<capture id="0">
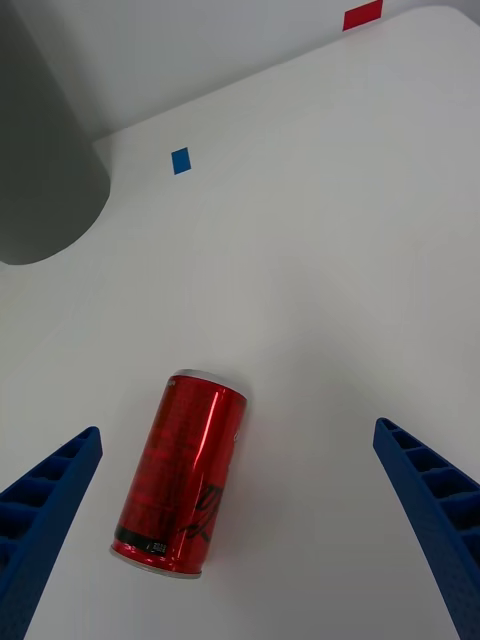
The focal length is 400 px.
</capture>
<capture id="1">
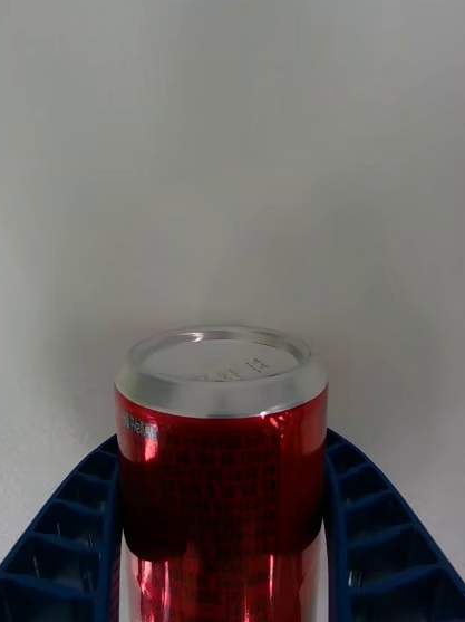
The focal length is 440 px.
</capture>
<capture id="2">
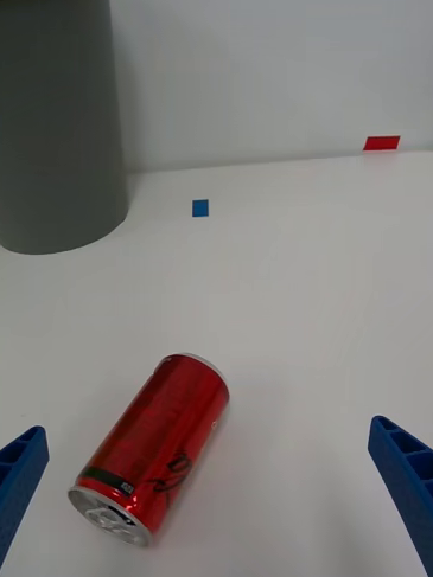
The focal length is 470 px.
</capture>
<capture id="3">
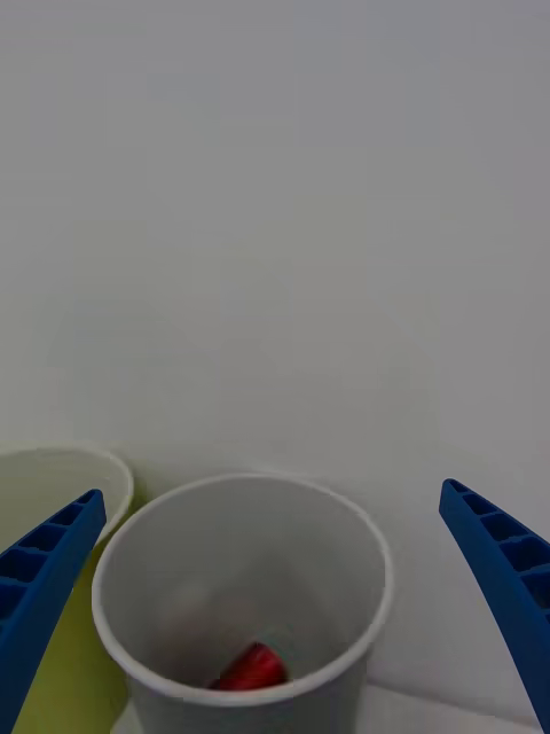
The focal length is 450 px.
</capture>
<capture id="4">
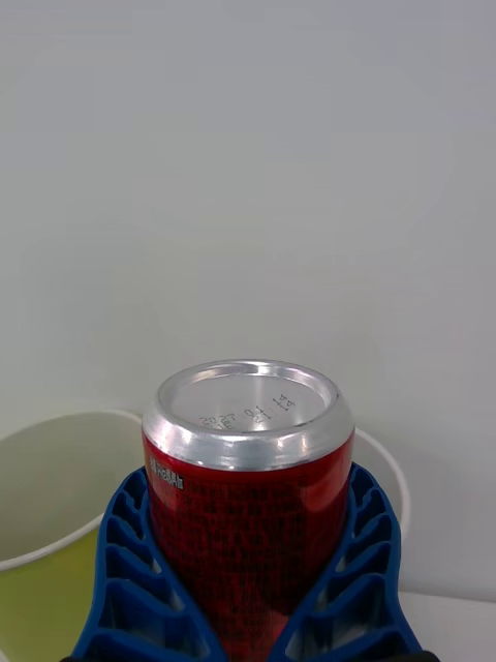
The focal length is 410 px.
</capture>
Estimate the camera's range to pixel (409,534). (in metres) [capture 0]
About 0.211 metres

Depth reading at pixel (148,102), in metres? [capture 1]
About 0.124 metres

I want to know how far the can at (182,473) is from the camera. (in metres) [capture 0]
About 0.210 metres

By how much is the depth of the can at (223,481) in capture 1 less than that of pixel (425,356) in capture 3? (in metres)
0.250 metres

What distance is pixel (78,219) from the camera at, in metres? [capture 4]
About 0.386 metres

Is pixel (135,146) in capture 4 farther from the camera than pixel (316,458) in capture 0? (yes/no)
Yes

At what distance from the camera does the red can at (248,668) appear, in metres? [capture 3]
About 0.397 metres

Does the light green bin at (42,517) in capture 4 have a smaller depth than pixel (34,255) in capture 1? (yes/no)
No

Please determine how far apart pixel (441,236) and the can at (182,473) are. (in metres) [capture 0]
About 0.247 metres

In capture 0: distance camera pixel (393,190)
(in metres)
About 0.324 metres

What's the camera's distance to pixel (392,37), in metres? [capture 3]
About 0.292 metres

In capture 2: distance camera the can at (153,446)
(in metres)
About 0.249 metres

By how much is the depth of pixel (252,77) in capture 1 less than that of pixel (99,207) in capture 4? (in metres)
0.257 metres

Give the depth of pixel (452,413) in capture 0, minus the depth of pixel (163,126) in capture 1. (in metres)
0.109 metres

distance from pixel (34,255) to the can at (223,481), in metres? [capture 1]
About 0.093 metres

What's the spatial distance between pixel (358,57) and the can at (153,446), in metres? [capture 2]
About 0.503 metres

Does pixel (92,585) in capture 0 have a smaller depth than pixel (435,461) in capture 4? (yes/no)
Yes

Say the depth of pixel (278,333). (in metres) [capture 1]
About 0.134 metres

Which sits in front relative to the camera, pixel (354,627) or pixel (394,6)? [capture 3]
Pixel (394,6)

